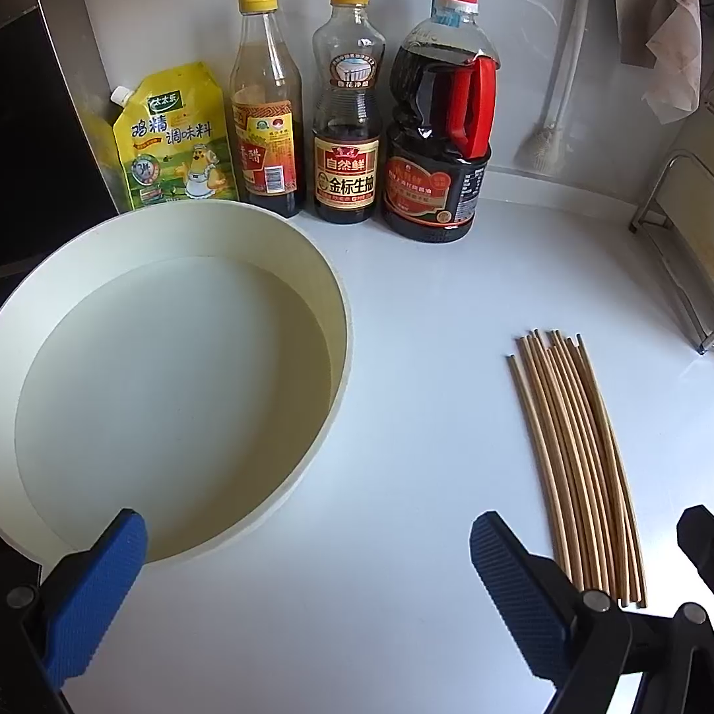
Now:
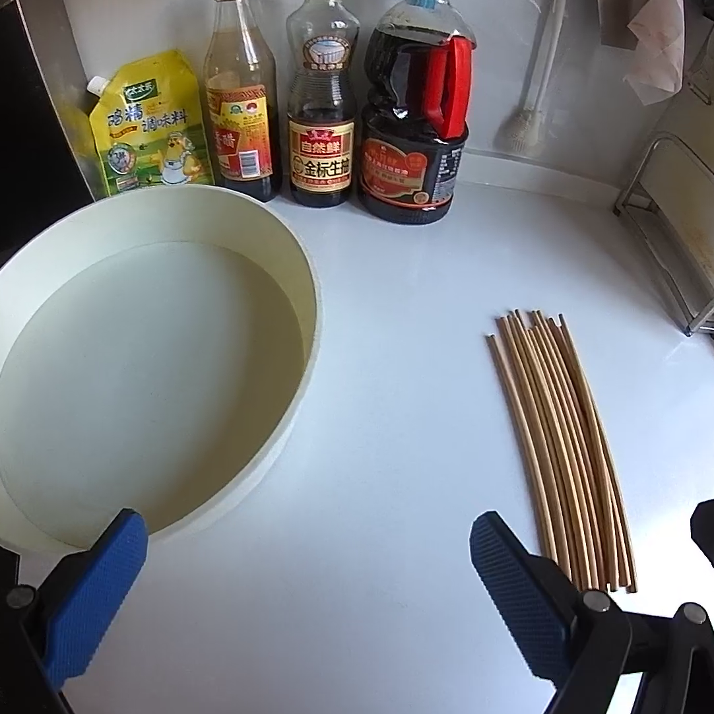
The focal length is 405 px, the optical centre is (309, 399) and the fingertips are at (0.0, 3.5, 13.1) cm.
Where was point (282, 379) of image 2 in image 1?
[311, 401]
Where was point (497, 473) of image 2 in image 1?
[515, 492]
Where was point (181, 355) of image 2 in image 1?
[207, 372]
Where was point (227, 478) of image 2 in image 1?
[258, 500]
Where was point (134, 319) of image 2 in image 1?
[159, 334]
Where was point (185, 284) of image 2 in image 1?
[211, 299]
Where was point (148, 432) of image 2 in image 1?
[174, 449]
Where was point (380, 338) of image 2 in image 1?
[404, 357]
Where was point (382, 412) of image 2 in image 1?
[404, 431]
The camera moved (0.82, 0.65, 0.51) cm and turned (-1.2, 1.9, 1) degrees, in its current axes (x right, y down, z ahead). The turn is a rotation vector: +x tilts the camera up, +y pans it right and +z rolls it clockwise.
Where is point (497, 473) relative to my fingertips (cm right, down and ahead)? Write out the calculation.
Same point in image 1: (515, 492)
Lens distortion: too large to triangulate
Depth: about 25.7 cm
Right of the camera: about 13.1 cm
Down from the camera: about 5.1 cm
Offset = (right, down, depth) - fingertips = (13.1, 5.1, 25.7) - (0.0, 3.5, 13.1) = (13.1, 1.6, 12.6) cm
Is that point where the fingertips would close? no
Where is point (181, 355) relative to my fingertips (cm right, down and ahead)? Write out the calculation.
Same point in image 1: (207, 372)
Lens distortion: too large to triangulate
Depth: about 27.6 cm
Right of the camera: about -9.1 cm
Down from the camera: about -3.2 cm
Offset = (right, down, depth) - fingertips = (-9.1, -3.2, 27.6) - (0.0, 3.5, 13.1) = (-9.1, -6.7, 14.5) cm
Is that point where the fingertips would close? no
